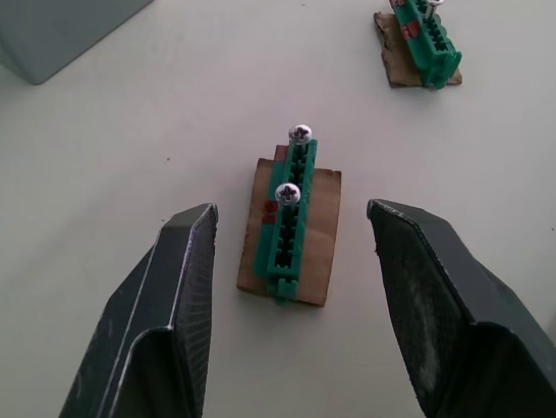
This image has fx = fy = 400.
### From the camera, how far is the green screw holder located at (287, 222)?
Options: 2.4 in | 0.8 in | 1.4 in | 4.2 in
4.2 in

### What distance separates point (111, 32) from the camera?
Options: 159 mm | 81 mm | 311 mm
159 mm

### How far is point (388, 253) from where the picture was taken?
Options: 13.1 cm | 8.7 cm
8.7 cm

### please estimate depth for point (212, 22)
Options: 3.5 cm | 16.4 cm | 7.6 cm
16.4 cm

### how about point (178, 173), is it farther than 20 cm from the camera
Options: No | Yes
No

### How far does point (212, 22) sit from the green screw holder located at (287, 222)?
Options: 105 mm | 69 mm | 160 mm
105 mm

